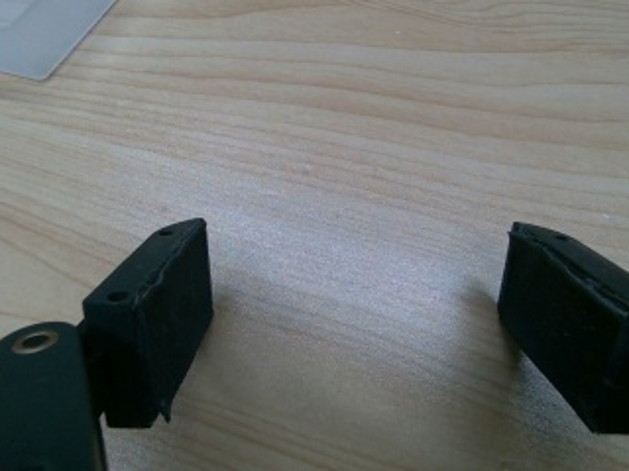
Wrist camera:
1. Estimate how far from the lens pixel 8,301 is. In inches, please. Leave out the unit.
4.2
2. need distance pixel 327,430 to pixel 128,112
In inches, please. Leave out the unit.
4.3
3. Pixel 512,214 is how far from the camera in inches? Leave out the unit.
4.6
